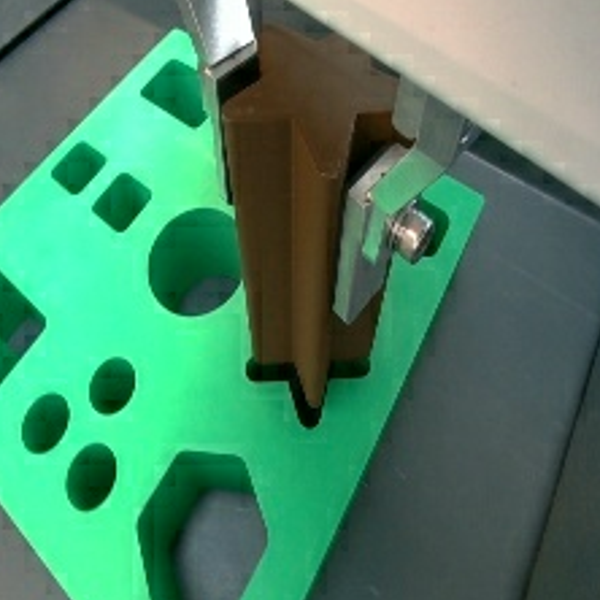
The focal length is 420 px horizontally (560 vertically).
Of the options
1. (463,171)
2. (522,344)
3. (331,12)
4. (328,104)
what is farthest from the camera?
(463,171)

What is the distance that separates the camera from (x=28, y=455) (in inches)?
6.95

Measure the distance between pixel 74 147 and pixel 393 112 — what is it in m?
0.219

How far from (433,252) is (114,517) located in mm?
188

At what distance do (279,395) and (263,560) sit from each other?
0.170 ft

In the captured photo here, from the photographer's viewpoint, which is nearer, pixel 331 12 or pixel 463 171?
pixel 331 12

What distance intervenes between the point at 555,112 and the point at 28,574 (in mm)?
257

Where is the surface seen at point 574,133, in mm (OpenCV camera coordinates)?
(40, -18, 63)

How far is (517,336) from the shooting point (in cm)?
25.4

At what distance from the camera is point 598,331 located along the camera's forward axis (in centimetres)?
25.6

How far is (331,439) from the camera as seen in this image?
0.180 meters

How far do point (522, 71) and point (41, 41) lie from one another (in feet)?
1.476

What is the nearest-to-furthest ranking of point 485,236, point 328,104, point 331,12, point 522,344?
point 331,12 → point 328,104 → point 522,344 → point 485,236

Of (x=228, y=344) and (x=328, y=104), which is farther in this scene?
(x=228, y=344)

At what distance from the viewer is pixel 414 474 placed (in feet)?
0.729

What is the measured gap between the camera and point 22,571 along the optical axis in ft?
0.667

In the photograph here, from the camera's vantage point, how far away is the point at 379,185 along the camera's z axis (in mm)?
108

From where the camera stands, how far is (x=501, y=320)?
258 millimetres

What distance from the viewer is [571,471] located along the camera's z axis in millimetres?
214

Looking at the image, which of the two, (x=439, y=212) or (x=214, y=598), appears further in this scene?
(x=439, y=212)

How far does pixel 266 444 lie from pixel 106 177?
15.6cm

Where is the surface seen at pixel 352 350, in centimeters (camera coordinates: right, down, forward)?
(2.2, 1.6, 17.6)

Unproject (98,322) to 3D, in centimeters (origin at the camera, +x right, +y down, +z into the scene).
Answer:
(-10.0, 0.9, 20.3)
